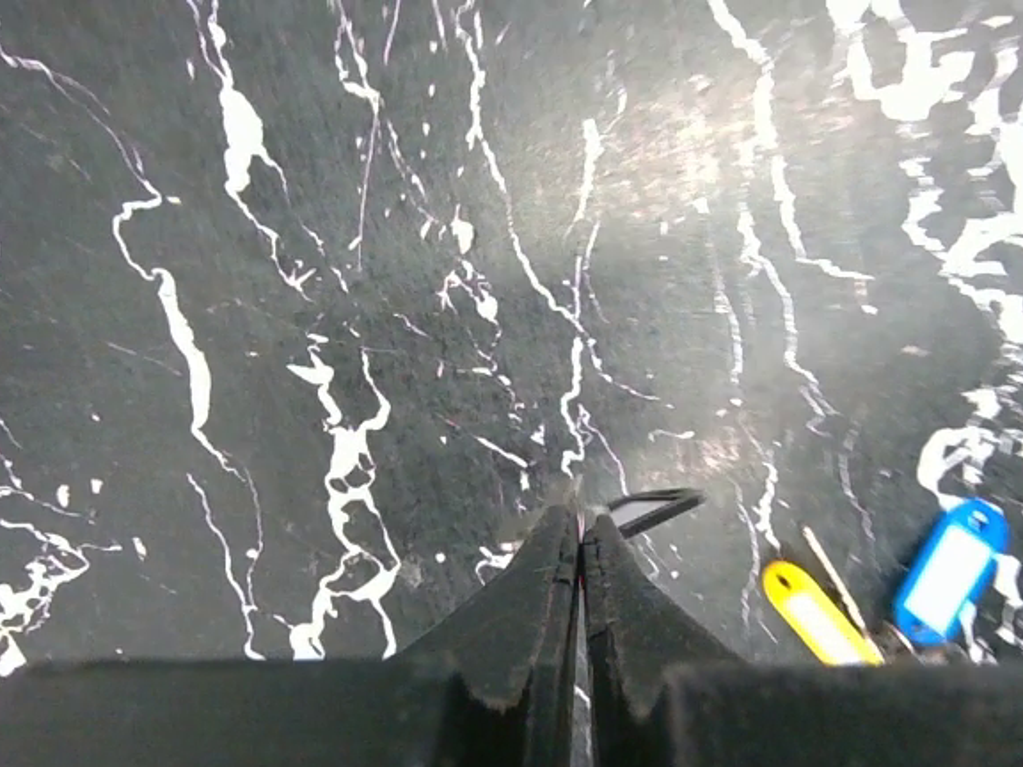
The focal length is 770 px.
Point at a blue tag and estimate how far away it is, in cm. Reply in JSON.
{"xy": [947, 581], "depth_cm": 24.3}
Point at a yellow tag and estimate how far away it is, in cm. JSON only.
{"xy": [828, 631], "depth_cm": 24.3}
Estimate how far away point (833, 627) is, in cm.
24.3
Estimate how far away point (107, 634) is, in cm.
25.6
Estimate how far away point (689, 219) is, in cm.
22.2
